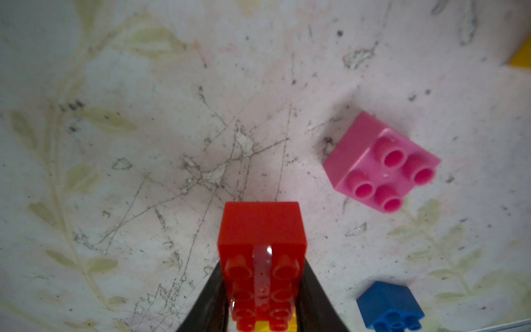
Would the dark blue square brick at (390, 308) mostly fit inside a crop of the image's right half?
yes
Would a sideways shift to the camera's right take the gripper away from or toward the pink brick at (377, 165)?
toward
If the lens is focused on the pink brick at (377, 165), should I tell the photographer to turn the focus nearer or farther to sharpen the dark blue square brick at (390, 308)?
farther
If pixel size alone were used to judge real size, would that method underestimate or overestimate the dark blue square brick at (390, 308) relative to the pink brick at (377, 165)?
underestimate
